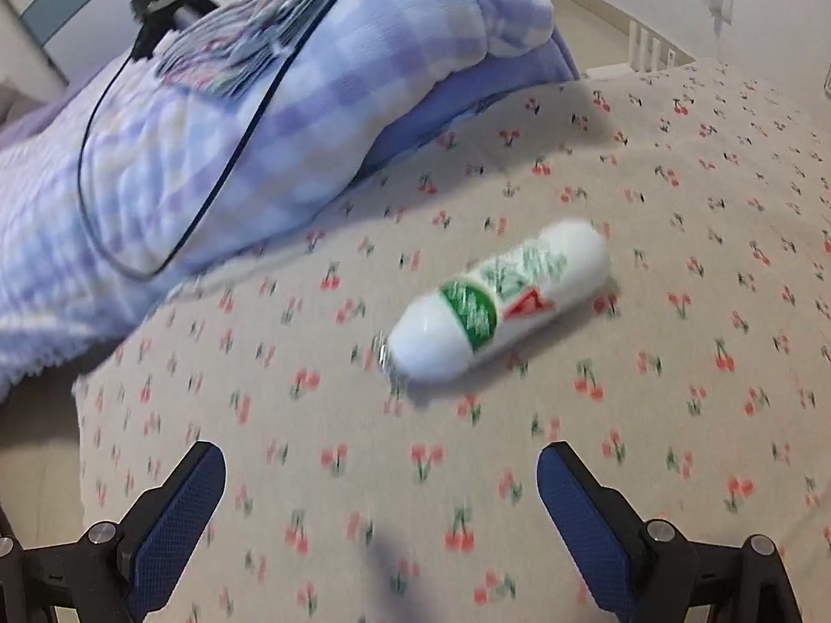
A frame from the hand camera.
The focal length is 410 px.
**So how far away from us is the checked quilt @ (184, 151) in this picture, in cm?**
It's about 25.6cm away.

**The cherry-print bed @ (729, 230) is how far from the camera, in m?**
About 0.182m from the camera.

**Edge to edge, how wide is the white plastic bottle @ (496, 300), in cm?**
Maybe 3.9cm.

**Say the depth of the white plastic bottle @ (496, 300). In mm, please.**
Roughly 171mm from the viewpoint.

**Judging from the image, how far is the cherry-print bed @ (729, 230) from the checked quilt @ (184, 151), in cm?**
About 37.3cm.

